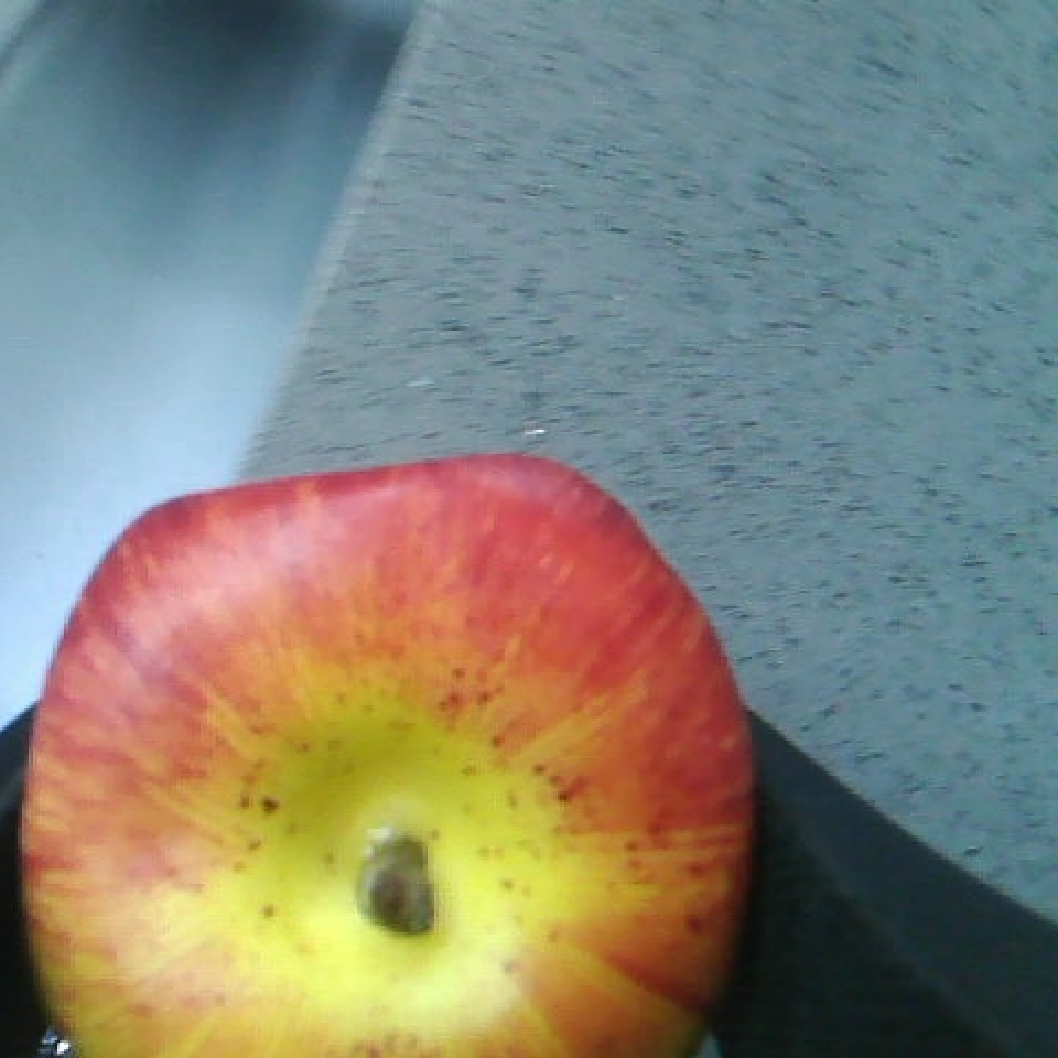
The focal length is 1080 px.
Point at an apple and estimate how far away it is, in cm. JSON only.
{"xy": [391, 761], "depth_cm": 8.9}
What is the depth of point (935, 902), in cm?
7.7
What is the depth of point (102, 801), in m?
0.084
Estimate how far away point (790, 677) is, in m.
0.274
